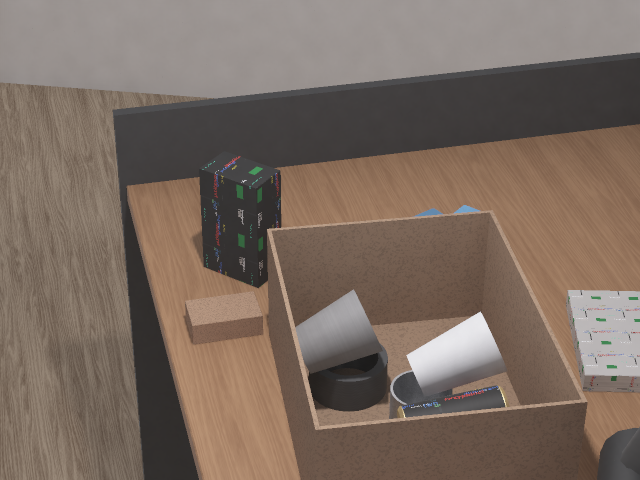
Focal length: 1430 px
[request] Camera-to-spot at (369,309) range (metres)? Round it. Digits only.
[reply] 1.9
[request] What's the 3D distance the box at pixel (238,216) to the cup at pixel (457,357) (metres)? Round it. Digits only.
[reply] 0.5
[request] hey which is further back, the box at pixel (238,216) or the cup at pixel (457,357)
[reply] box
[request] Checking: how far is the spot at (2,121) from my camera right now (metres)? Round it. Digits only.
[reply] 4.3
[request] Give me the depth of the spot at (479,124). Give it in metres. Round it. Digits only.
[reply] 2.4
